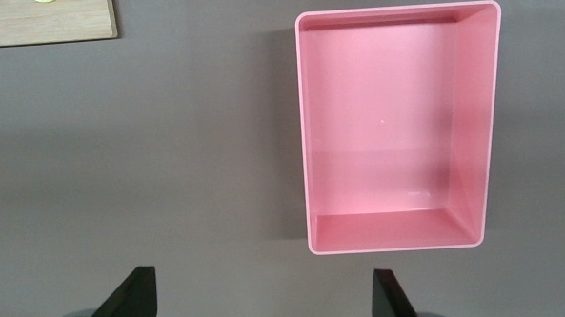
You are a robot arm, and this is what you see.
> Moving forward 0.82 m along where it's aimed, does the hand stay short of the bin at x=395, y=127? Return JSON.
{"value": false}
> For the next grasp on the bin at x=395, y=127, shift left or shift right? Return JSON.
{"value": "right"}
